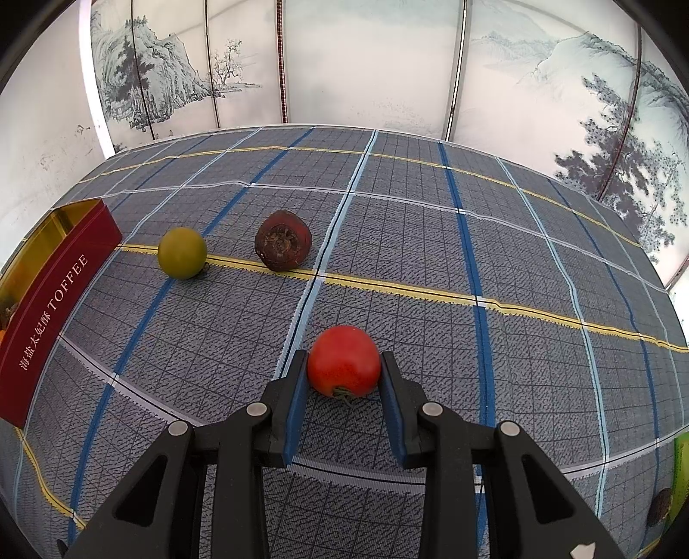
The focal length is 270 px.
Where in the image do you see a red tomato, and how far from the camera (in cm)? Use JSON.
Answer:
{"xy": [343, 360], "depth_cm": 10.0}

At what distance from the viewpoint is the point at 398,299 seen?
0.506 feet

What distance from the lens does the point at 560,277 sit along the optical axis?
170 millimetres

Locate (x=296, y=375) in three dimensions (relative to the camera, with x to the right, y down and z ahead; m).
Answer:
(-0.017, 0.032, 0.096)

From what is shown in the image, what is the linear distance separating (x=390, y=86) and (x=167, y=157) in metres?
0.58

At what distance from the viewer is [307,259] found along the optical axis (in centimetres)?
17.5

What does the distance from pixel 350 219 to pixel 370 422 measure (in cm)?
15.1

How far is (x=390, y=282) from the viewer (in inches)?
6.38

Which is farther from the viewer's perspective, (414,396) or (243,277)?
(243,277)

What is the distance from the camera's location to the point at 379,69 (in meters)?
0.51

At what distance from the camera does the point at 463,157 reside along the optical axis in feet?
1.05

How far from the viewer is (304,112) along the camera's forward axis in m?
0.66

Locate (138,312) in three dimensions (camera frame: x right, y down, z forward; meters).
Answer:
(-0.141, 0.014, 0.143)

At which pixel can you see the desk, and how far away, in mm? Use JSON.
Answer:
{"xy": [431, 241], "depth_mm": 190}

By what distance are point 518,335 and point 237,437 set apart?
6.22 inches

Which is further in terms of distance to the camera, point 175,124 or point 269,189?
point 175,124

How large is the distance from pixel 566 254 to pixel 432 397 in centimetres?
21.6

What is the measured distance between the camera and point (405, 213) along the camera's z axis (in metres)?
0.21

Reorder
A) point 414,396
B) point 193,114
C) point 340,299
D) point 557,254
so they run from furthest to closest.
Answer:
1. point 193,114
2. point 557,254
3. point 340,299
4. point 414,396
